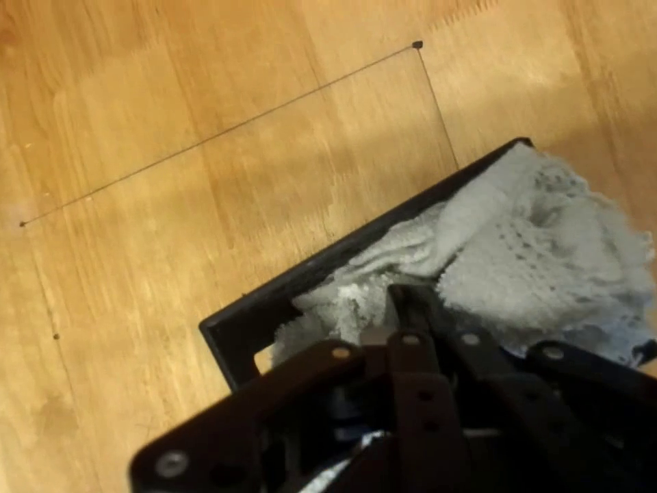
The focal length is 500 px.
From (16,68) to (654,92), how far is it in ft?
1.37

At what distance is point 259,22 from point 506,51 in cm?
15.3

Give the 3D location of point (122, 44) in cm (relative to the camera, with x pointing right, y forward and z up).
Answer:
(-14.3, 34.7, 14.0)

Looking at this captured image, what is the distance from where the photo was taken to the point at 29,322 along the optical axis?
1.216 feet

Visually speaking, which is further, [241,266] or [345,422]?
[241,266]

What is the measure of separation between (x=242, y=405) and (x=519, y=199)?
0.11m

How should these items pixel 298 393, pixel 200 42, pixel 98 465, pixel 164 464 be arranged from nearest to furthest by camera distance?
pixel 164 464 → pixel 298 393 → pixel 200 42 → pixel 98 465

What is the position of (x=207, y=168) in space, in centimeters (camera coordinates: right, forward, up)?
(-8.0, 33.3, 5.2)

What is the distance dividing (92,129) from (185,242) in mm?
109

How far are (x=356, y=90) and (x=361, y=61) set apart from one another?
0.02m

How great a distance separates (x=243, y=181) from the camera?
0.33 meters

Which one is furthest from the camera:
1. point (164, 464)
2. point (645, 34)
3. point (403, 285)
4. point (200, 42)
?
point (200, 42)

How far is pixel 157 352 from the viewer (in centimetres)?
34.5

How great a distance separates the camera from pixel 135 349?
0.35 metres

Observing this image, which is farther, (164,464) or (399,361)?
(399,361)

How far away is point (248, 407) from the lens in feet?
0.33

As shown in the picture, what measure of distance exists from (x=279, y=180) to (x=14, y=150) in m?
0.21

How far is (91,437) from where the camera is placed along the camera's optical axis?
36.0cm

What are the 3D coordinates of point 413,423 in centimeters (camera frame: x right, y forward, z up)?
(1.5, 9.0, -3.2)

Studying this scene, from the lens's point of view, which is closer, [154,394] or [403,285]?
[403,285]

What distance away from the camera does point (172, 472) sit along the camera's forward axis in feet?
0.27

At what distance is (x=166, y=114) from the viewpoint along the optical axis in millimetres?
340

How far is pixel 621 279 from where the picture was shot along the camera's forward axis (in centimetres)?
15.3
